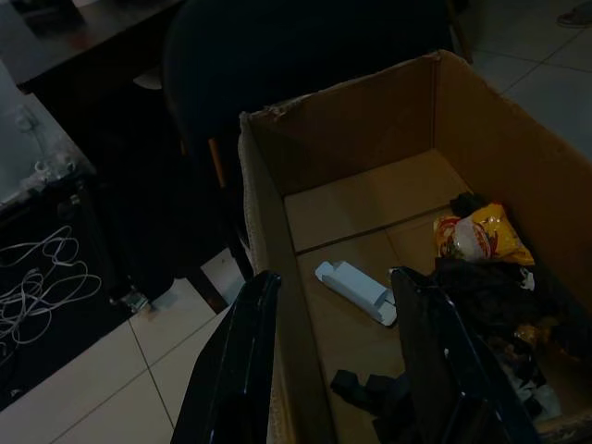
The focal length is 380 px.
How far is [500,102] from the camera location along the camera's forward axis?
0.415 meters

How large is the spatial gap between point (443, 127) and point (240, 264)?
0.364 metres

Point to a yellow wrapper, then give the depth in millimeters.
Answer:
(476, 236), 432 millimeters

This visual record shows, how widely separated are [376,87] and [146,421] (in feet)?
2.755

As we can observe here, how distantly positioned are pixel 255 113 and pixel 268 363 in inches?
18.76

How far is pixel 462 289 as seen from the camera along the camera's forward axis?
39.2cm

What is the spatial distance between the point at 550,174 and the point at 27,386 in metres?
1.202

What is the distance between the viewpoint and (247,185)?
16.18 inches

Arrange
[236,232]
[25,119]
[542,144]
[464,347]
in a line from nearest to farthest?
[464,347], [542,144], [236,232], [25,119]

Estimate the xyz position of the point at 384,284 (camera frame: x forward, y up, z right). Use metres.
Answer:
(0.480, -0.080, 0.109)

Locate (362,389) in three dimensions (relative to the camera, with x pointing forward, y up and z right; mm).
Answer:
(372, -166, 63)

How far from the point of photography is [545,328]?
374 mm

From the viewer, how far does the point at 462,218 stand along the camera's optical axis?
49.4cm

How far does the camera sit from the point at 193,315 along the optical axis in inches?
38.79

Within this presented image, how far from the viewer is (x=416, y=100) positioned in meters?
0.550

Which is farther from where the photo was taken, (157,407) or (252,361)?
(157,407)

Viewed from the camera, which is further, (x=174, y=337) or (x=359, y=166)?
(x=174, y=337)

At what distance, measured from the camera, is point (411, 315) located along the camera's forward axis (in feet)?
0.311
